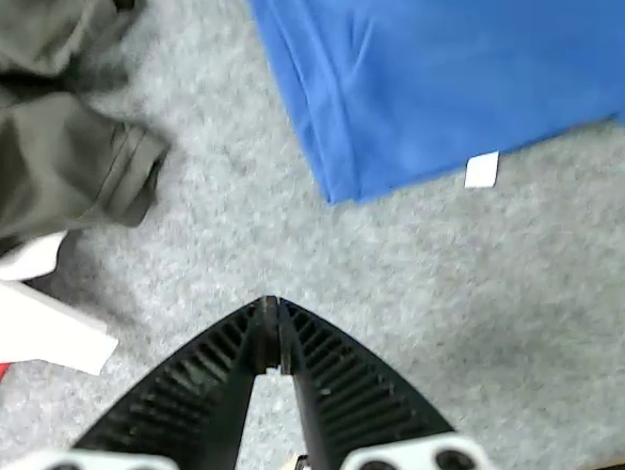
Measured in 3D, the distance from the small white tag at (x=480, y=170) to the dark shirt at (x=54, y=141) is 19.6 cm.
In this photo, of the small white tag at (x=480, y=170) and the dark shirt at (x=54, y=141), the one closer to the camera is the dark shirt.
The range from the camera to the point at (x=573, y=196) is 24.4 cm.
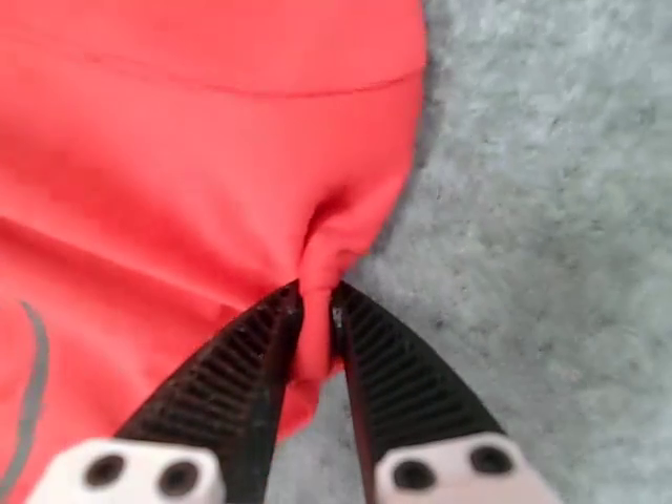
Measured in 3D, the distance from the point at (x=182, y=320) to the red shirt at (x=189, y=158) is 4.5 cm.
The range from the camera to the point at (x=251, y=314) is 11.3 cm.
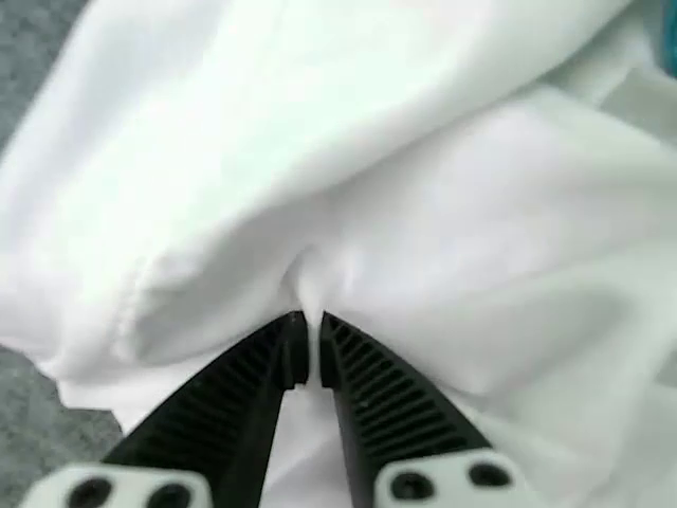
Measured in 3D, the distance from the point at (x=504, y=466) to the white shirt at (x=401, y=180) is 7.5 cm.
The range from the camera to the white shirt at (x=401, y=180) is 13.2 cm.
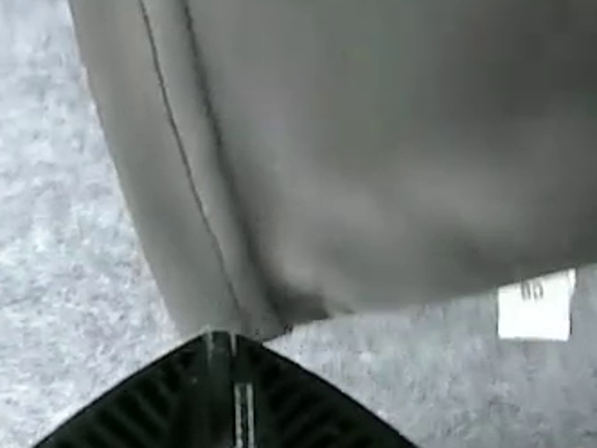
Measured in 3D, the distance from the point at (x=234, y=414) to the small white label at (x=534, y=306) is 9.4 cm.
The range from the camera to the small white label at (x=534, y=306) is 19.0 cm.
